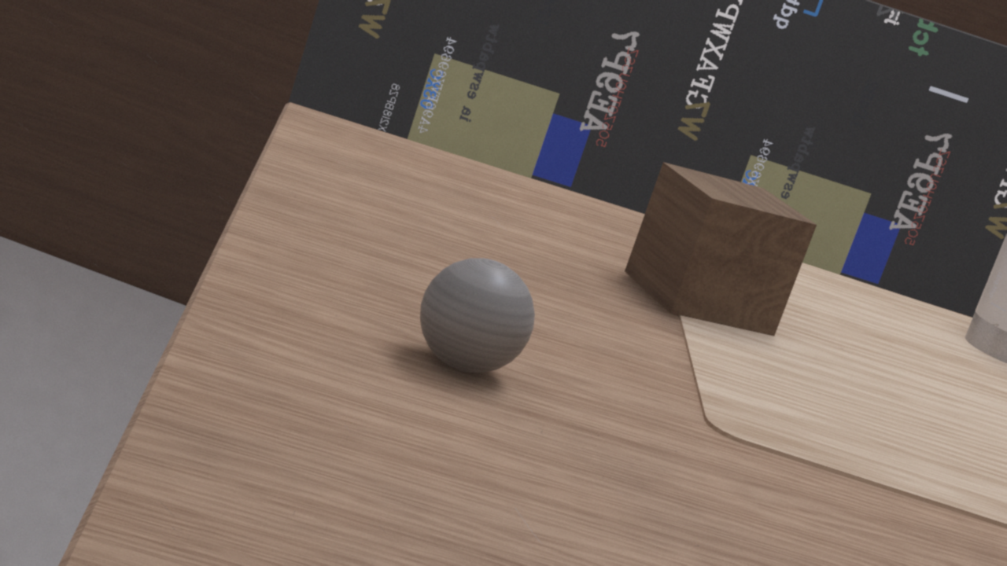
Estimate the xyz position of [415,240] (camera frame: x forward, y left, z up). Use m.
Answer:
(0.808, 0.038, 0.018)

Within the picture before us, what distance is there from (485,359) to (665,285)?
8.21 inches

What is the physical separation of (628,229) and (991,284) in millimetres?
187

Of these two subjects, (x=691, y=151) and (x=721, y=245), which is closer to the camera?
(x=721, y=245)

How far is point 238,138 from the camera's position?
3.464m

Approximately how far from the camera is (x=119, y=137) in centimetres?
350.4

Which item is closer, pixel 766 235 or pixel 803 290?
pixel 766 235

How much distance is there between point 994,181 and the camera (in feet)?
4.572

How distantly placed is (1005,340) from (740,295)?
0.624ft

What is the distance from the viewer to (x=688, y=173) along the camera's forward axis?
2.794 ft

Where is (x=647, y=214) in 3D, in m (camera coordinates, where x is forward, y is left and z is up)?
(0.862, -0.066, 0.032)

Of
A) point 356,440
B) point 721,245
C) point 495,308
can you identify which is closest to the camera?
point 356,440

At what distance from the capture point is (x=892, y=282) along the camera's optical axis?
1412 mm

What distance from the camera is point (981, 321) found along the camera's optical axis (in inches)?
37.85

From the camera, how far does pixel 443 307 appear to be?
637 millimetres

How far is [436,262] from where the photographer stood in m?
0.784

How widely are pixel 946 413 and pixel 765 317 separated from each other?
89 millimetres
